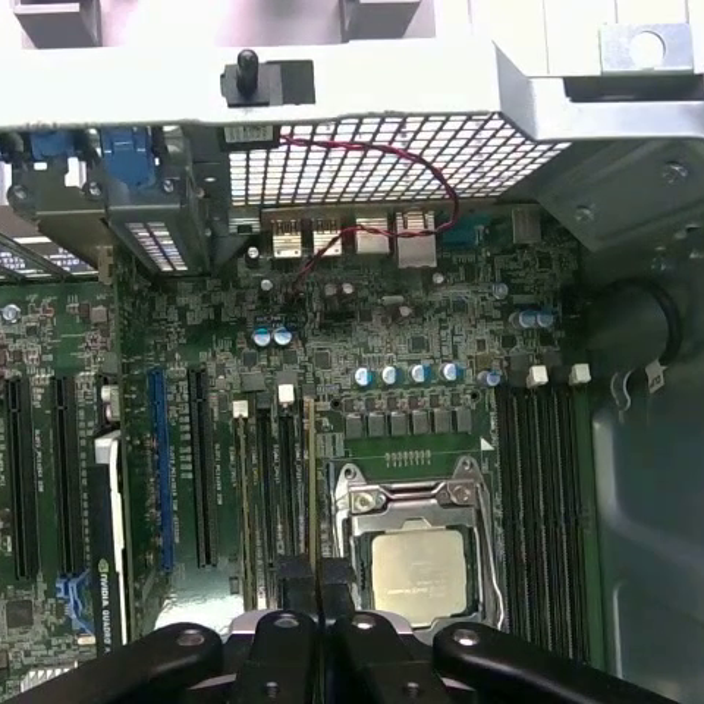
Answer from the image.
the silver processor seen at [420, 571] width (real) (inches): 1.7
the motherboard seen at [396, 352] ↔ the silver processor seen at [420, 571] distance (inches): 4.0
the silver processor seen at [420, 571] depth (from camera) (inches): 10.4
